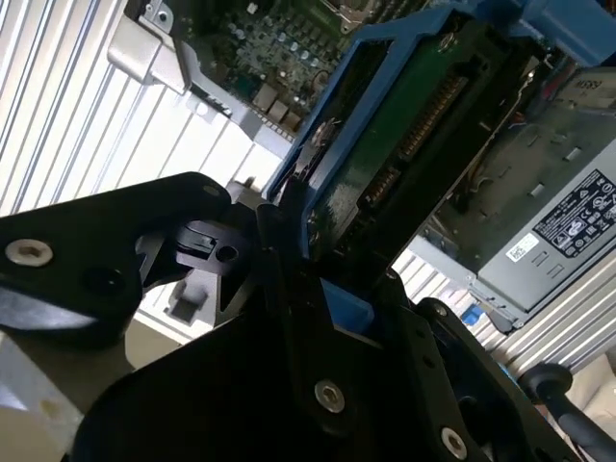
Would you say the point at (397,25) or the point at (218,246) is farther from the camera? Reply in plain English.
Answer: The point at (397,25), by depth.
What's the as-the-crow-flies distance from the point at (96,131) to the point at (218,246)? Reply in plain English.
Answer: I'd say 45.0 cm.
Can you measure the point at (156,216) to the point at (397,25)? Reply in plain English.
Answer: About 11.2 cm, straight-line.
What distance separates the point at (580,166) from the point at (602,104)? Reply in plain English.
Answer: Straight line: 6.8 cm.
Need depth of the point at (528,337) from the camera. Reply in plain English.
Answer: The point at (528,337) sits about 56.0 cm away.
Can you tell how far the point at (602,104) is from the camera? Reply in plain English.
Answer: Close to 31.9 cm.
Is the point at (156,216) in excess of 3.5 cm from the lens?
Answer: Yes.
